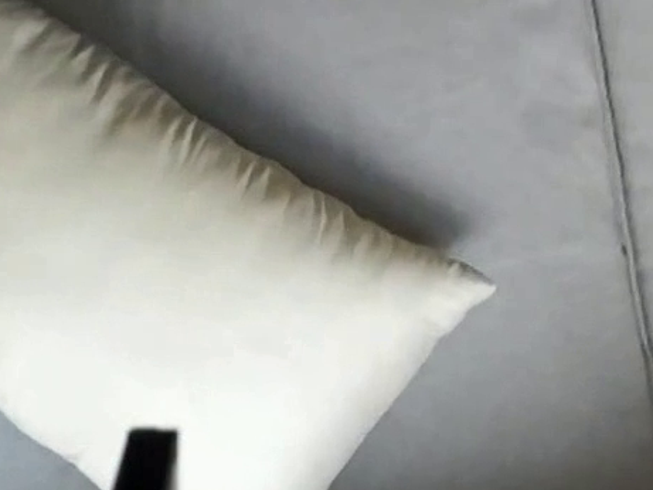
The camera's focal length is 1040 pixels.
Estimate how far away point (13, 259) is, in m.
0.635
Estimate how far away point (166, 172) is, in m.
0.639
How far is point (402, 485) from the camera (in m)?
0.793
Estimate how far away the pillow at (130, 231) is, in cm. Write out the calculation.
Actual size ≈ 22.8 cm
Edges: (9, 420), (203, 120)
Size in pixels = √((203 - 9)² + (420 - 120)²) = 357 px
Depth = focal length × actual size / size in pixels = 1040 × 22.8 / 357 = 66.4 cm
